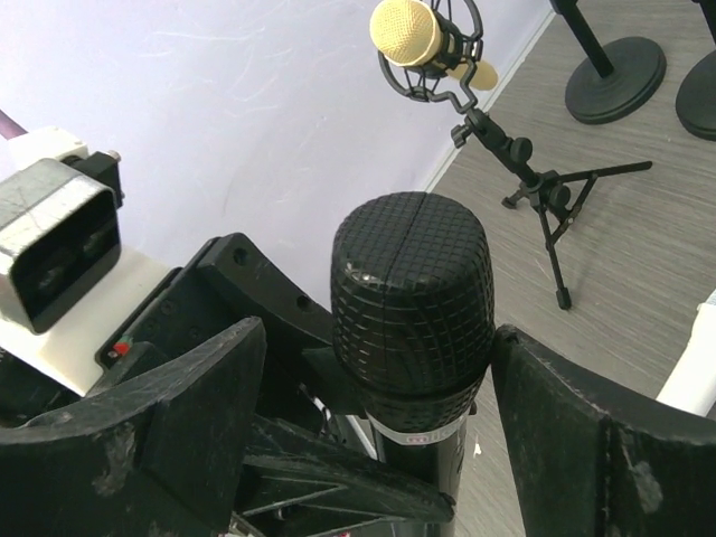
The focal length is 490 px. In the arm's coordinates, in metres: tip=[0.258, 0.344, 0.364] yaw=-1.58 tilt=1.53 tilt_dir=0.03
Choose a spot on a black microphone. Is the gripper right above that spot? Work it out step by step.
Black microphone: pixel (413, 274)
Where the gripper would land: (693, 507)
Error right in the image ≈ 0.038 m (measured parallel to the ground, though from here the point appears left of the landing spot)
Error up in the image ≈ -0.013 m (measured parallel to the ground, though from here the point appears above the landing spot)
Image right, in the arm's axes = (cos(yaw), sin(yaw)) = (cos(-1.58), sin(-1.58)) = (-0.009, -1.000)
Image up, in the arm's axes = (-sin(yaw), cos(yaw)) = (1.000, -0.009)
Move = error right * image right + error up * image up = 0.038 * (-0.009, -1.000) + (-0.013) * (1.000, -0.009) = (-0.013, -0.038) m
New position = tip + move = (0.258, 0.344) + (-0.013, -0.038) = (0.245, 0.306) m
Distance to move = sqrt((-0.013)^2 + (-0.038)^2) = 0.040 m
Lined up (within 0.02 m)? 0.040 >= 0.02, so no
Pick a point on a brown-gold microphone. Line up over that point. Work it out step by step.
Brown-gold microphone: pixel (406, 33)
Where the gripper would land: (693, 507)
Error right in the image ≈ -0.018 m
Error up in the image ≈ 0.286 m
Image right, in the arm's axes = (cos(yaw), sin(yaw)) = (cos(-1.58), sin(-1.58)) = (-0.009, -1.000)
Image up, in the arm's axes = (-sin(yaw), cos(yaw)) = (1.000, -0.009)
Move = error right * image right + error up * image up = -0.018 * (-0.009, -1.000) + 0.286 * (1.000, -0.009) = (0.286, 0.015) m
New position = tip + move = (0.258, 0.344) + (0.286, 0.015) = (0.544, 0.359) m
Distance to move = sqrt(0.286^2 + 0.015^2) = 0.286 m
Lined up to begin with (within 0.02 m)? 0.286 >= 0.02, so no
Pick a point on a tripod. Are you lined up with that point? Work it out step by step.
Tripod: pixel (544, 189)
Where the gripper would land: (693, 507)
Error right in the image ≈ -0.013 m
Error up in the image ≈ 0.274 m
Image right, in the arm's axes = (cos(yaw), sin(yaw)) = (cos(-1.58), sin(-1.58)) = (-0.009, -1.000)
Image up, in the arm's axes = (-sin(yaw), cos(yaw)) = (1.000, -0.009)
Move = error right * image right + error up * image up = -0.013 * (-0.009, -1.000) + 0.274 * (1.000, -0.009) = (0.274, 0.011) m
New position = tip + move = (0.258, 0.344) + (0.274, 0.011) = (0.532, 0.355) m
Distance to move = sqrt(0.274^2 + 0.011^2) = 0.274 m
Lined up (within 0.02 m)? 0.274 >= 0.02, so no
